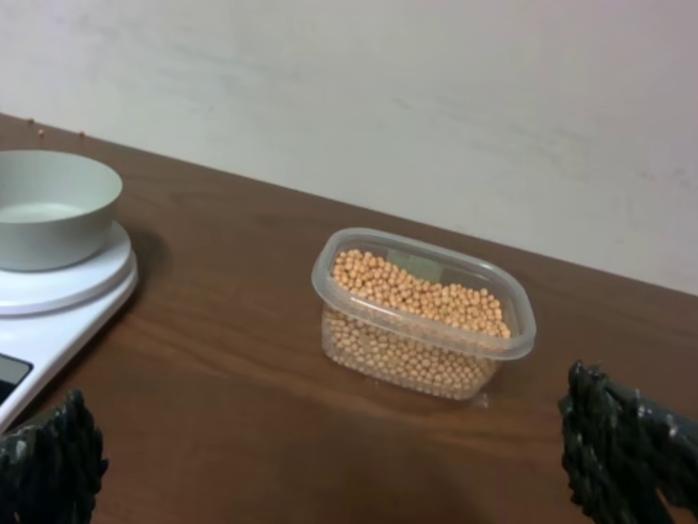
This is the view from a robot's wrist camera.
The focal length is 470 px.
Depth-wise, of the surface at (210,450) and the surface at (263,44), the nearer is the surface at (210,450).
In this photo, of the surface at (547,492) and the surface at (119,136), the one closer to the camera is the surface at (547,492).
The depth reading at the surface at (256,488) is 25.8 centimeters.
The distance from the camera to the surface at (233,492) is 25.2 centimeters.
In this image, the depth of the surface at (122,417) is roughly 27.4 centimeters.
